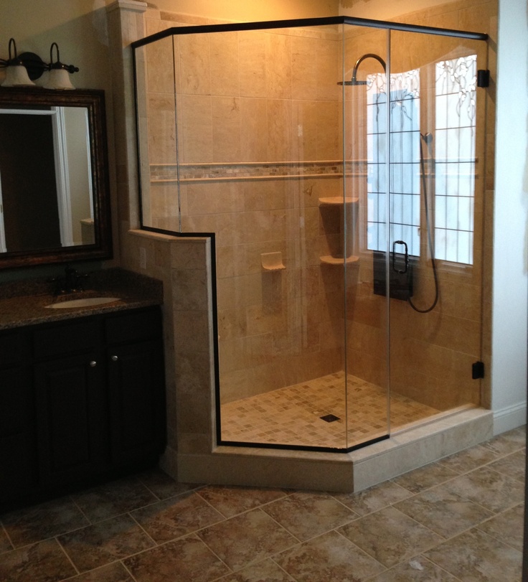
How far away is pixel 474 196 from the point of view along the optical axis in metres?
3.64

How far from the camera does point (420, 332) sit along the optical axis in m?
3.77

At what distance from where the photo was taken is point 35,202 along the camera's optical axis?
337 cm

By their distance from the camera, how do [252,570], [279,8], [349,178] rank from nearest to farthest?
[252,570] → [349,178] → [279,8]

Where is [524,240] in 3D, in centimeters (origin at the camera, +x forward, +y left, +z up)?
(375, -148, 28)

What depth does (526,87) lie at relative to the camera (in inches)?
142

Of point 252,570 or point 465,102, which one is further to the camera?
point 465,102

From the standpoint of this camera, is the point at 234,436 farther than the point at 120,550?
Yes

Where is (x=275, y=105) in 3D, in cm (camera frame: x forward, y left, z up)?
(341, -6, 96)

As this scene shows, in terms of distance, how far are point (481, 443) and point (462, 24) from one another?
230 cm

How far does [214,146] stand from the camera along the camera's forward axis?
11.2 ft

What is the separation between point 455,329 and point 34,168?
2.44 m

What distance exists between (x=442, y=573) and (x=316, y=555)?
495mm

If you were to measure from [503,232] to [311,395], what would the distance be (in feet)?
4.55

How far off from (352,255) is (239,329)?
711mm

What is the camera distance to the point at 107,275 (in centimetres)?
366

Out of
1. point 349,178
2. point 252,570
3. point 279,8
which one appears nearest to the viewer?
point 252,570

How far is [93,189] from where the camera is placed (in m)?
3.56

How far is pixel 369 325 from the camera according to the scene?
3359 mm

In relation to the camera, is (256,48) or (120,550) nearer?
(120,550)

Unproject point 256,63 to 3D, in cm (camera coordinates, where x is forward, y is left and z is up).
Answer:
(334, 4, 115)

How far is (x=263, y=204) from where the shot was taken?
11.4 feet

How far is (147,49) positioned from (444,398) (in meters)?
2.49
